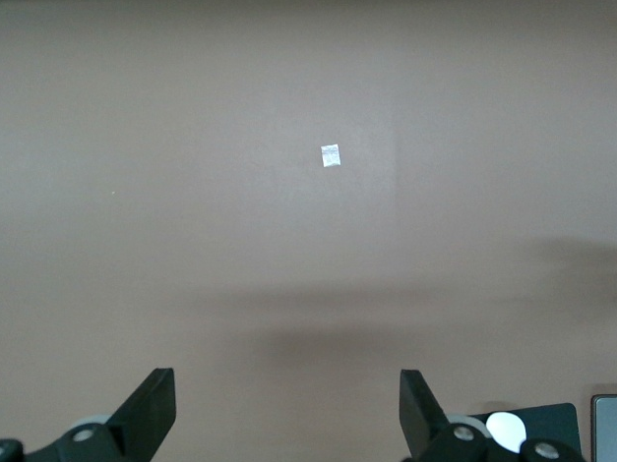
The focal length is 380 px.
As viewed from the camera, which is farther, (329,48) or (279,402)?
(279,402)

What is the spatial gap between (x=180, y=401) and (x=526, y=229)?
574 millimetres

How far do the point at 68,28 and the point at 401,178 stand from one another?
0.525 metres

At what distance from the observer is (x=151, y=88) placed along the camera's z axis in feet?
1.808

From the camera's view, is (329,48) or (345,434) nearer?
(329,48)

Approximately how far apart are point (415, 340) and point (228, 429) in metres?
0.316

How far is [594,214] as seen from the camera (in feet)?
1.738

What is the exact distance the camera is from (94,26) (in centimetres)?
54.9

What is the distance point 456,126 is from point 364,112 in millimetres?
130

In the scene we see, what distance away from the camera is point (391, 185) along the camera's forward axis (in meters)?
0.543

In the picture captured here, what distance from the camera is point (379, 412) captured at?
0.567 metres

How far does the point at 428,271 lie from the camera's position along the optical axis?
549mm

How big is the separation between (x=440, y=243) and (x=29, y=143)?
62.4 centimetres

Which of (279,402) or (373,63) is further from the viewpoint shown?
(279,402)

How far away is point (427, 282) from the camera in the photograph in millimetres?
550

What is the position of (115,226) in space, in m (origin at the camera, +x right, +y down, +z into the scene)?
(-0.288, -0.007, 0.570)

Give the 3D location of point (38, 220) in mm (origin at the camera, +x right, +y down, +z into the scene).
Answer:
(-408, -16, 576)

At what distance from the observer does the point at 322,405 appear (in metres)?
0.572

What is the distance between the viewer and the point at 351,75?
1.752 ft

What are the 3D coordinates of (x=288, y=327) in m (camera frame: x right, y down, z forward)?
(-0.029, 0.144, 0.566)

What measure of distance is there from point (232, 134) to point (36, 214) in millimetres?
324
